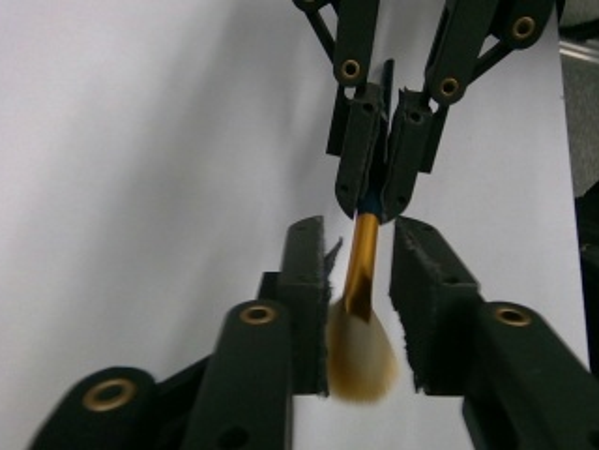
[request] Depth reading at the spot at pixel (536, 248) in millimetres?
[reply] 174
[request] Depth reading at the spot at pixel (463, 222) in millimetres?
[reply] 176
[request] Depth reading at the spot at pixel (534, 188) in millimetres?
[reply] 185
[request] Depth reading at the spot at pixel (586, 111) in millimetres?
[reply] 1076
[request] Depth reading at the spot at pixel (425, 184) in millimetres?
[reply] 181
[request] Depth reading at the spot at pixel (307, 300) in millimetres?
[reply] 76
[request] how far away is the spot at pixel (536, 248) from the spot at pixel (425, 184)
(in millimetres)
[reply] 56
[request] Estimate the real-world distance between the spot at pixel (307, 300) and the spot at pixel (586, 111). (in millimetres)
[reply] 1321
